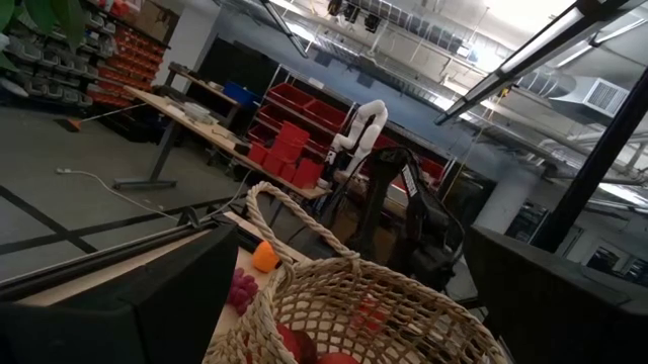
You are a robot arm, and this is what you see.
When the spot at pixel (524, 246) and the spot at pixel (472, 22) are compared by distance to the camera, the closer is the spot at pixel (524, 246).
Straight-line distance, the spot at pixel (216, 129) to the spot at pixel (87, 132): 1.94 metres.
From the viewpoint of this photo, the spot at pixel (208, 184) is 4.17 metres away.
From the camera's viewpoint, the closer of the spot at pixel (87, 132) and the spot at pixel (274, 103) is the spot at pixel (87, 132).
